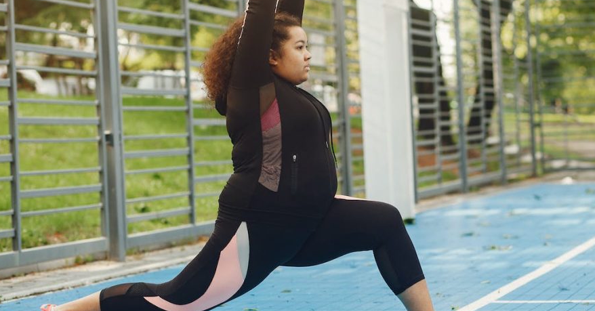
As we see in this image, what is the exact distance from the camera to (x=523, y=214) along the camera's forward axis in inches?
474

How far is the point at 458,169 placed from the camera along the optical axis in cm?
1772

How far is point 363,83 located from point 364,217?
6963 millimetres

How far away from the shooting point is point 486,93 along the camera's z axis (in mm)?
22353

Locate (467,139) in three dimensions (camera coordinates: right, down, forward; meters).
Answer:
(2.98, -0.27, 16.33)

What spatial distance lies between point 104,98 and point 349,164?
16.2 ft

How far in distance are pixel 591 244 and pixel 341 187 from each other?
467 cm

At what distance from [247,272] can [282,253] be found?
0.57 feet

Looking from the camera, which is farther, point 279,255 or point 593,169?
point 593,169

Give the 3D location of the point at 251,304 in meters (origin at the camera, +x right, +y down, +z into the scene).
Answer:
(-0.31, 1.02, 6.40)

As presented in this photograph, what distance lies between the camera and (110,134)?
868cm

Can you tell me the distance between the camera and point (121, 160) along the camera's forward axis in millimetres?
8767

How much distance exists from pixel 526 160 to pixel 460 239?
13123 mm

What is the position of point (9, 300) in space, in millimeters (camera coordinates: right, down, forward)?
(-2121, 1067, 6868)

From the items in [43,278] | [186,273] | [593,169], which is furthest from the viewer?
[593,169]

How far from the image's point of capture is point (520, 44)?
141 ft

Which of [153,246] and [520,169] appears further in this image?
[520,169]

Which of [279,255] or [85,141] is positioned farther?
[85,141]

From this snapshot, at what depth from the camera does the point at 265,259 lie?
407 centimetres

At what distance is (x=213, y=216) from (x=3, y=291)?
4658 millimetres

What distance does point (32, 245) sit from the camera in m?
9.34

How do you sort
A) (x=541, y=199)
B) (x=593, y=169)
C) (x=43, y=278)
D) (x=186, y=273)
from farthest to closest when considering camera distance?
(x=593, y=169) → (x=541, y=199) → (x=43, y=278) → (x=186, y=273)

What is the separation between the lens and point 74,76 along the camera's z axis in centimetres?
1960
